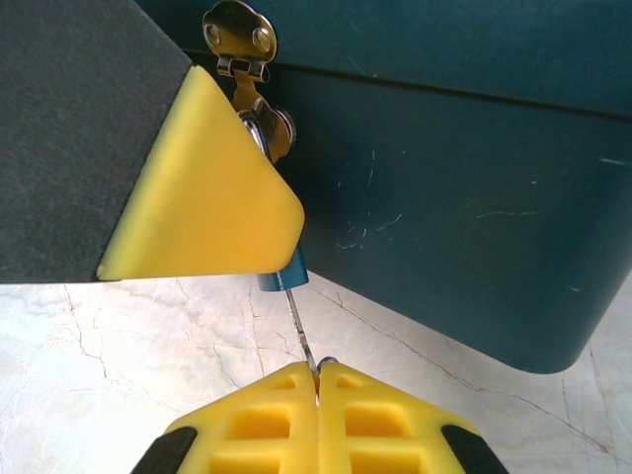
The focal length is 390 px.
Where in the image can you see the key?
(301,331)

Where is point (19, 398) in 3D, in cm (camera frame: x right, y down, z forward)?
(-14.1, 7.7, 18.6)

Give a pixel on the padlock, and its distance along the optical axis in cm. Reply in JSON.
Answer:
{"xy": [284, 276], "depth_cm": 9.0}

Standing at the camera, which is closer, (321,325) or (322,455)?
(322,455)

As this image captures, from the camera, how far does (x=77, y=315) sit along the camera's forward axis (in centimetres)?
20.4

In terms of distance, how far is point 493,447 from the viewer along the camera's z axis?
0.122 m

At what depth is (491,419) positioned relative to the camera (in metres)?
0.127

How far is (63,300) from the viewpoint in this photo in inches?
8.38

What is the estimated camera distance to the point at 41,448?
16.7cm

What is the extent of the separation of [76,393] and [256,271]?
0.154 m

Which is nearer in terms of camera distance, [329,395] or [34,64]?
[34,64]

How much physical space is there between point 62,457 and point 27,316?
0.089 metres

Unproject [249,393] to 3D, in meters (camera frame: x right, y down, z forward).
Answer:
(-0.012, 0.030, 0.076)

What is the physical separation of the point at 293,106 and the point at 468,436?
7.1 centimetres

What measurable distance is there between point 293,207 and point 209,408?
42 mm

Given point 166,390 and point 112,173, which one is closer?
point 112,173

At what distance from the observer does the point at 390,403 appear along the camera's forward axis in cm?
7.1

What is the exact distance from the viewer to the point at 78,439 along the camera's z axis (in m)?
0.165

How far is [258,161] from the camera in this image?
69 millimetres
